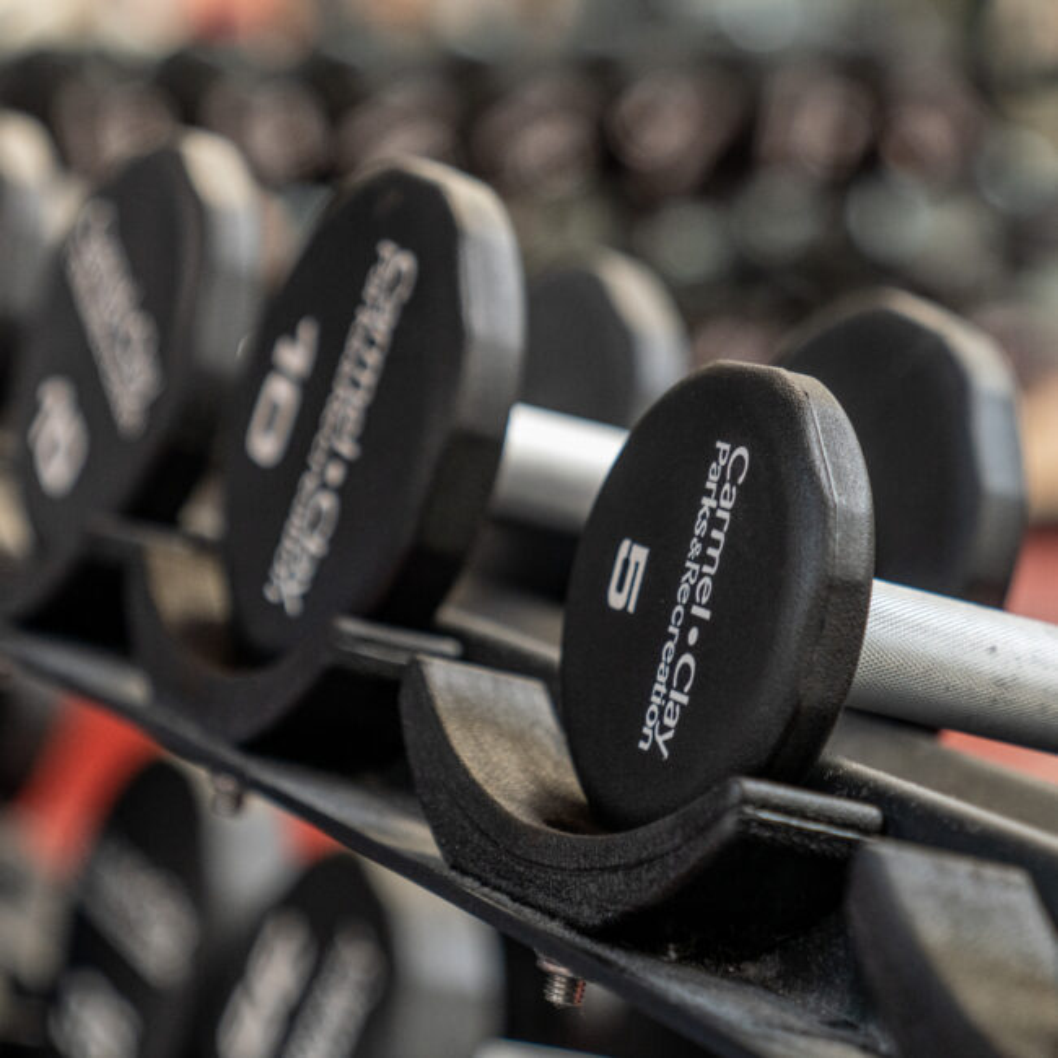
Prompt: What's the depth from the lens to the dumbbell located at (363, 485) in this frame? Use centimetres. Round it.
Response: 62 cm

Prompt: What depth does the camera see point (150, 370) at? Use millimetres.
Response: 747 mm

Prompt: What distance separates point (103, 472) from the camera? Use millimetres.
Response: 761 mm

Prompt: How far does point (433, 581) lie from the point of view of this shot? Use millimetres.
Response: 609 mm

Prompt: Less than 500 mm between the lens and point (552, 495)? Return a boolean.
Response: False

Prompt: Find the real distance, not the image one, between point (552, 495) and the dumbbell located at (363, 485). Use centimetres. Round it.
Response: 11 cm

